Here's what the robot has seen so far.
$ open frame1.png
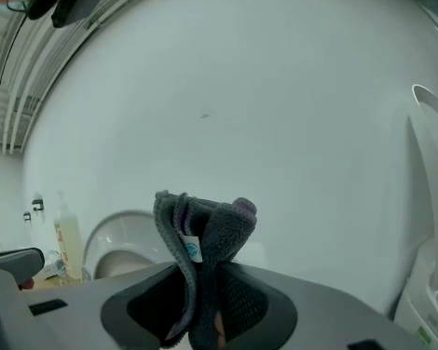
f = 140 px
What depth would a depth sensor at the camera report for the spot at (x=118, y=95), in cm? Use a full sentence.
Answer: By my estimate, the spot at (x=118, y=95) is 48 centimetres from the camera.
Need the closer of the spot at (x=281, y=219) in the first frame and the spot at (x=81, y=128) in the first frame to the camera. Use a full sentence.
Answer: Of the spot at (x=281, y=219) in the first frame and the spot at (x=81, y=128) in the first frame, the one in front from the camera's view is the spot at (x=281, y=219) in the first frame.
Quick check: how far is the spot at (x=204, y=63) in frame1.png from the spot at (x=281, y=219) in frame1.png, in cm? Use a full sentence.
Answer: The spot at (x=204, y=63) in frame1.png and the spot at (x=281, y=219) in frame1.png sit about 54 centimetres from each other.
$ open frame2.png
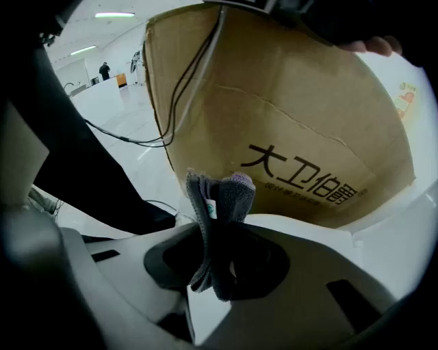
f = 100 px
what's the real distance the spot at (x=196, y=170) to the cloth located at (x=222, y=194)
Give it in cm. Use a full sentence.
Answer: The actual distance between the spot at (x=196, y=170) and the cloth located at (x=222, y=194) is close to 23 centimetres.
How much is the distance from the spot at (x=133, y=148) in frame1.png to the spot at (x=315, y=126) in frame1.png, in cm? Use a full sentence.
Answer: As the crow flies, the spot at (x=133, y=148) in frame1.png to the spot at (x=315, y=126) in frame1.png is 53 centimetres.
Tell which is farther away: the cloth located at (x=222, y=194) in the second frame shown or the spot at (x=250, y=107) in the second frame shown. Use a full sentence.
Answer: Depth comparison of the cloth located at (x=222, y=194) in the second frame shown and the spot at (x=250, y=107) in the second frame shown: the farther is the spot at (x=250, y=107) in the second frame shown.
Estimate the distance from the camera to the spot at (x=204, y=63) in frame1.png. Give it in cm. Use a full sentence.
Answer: In camera coordinates, the spot at (x=204, y=63) in frame1.png has a depth of 43 centimetres.
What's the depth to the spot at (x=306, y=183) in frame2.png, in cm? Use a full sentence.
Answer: In camera coordinates, the spot at (x=306, y=183) in frame2.png has a depth of 20 centimetres.
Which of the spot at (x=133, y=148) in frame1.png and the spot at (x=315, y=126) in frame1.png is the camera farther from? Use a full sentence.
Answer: Of the spot at (x=133, y=148) in frame1.png and the spot at (x=315, y=126) in frame1.png, the one sitting further away is the spot at (x=133, y=148) in frame1.png.
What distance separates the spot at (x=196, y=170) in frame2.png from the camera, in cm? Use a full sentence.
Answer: Relative to the camera, the spot at (x=196, y=170) in frame2.png sits at a depth of 31 centimetres.
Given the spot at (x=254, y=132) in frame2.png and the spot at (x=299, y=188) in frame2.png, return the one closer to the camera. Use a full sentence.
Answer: For the spot at (x=254, y=132) in frame2.png versus the spot at (x=299, y=188) in frame2.png, closer to the camera is the spot at (x=254, y=132) in frame2.png.
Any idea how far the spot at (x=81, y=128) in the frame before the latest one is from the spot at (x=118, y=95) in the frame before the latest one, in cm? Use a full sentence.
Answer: The spot at (x=118, y=95) in the frame before the latest one lies at a distance from the spot at (x=81, y=128) in the frame before the latest one of about 26 centimetres.
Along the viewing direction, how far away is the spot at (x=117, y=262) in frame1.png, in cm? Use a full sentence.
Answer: The spot at (x=117, y=262) in frame1.png sits 16 centimetres from the camera.
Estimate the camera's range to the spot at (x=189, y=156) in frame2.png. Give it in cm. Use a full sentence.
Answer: The depth of the spot at (x=189, y=156) in frame2.png is 27 centimetres.
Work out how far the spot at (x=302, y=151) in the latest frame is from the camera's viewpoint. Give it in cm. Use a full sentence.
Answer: The spot at (x=302, y=151) in the latest frame lies at roughly 16 centimetres from the camera.
